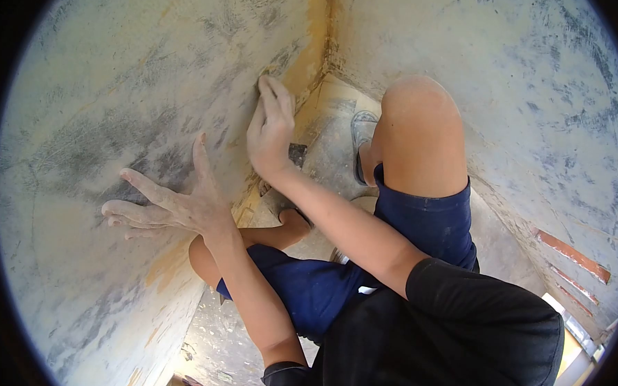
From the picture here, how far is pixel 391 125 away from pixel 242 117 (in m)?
0.247

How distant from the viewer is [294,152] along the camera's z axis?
77.2 cm

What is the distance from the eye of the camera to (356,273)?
1.356ft

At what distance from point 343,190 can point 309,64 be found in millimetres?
489

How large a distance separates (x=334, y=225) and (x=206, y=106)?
0.805ft

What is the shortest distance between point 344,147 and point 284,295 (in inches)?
22.72

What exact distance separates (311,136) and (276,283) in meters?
0.550

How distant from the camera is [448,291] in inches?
7.64

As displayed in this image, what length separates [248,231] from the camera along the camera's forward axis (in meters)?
0.520

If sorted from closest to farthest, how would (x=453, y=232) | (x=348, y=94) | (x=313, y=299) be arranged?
(x=453, y=232) < (x=313, y=299) < (x=348, y=94)

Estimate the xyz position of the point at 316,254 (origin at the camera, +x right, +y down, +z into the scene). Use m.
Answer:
(0.029, 0.269, 0.900)

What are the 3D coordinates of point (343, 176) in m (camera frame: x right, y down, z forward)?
(0.132, -0.063, 0.809)

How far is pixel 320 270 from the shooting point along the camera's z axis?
0.423 meters

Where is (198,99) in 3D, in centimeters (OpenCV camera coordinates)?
(-12.3, -10.2, 19.6)

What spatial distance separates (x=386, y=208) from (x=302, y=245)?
599 millimetres

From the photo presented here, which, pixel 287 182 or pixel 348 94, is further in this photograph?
pixel 348 94

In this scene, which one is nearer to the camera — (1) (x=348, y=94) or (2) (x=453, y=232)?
(2) (x=453, y=232)

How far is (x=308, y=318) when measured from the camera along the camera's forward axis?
0.360 metres

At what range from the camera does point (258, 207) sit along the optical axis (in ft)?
2.803

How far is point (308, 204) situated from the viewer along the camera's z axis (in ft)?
1.100

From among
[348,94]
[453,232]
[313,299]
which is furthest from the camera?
[348,94]

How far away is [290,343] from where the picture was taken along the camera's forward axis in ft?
1.041

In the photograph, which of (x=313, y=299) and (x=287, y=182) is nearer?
(x=287, y=182)
